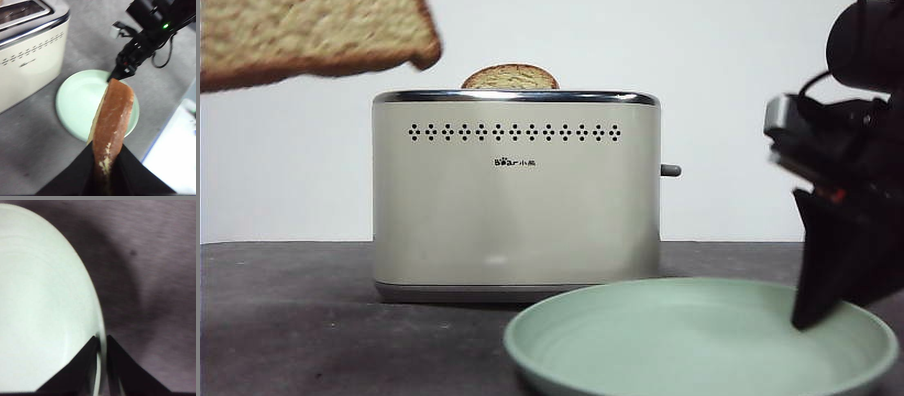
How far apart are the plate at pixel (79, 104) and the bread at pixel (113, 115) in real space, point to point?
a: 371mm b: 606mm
a
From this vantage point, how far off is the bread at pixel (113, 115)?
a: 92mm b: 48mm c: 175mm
a
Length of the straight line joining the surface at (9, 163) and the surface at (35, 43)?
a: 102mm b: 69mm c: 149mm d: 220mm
d
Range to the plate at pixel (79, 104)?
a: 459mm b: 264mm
a
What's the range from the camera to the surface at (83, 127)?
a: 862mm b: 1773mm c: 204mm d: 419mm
d
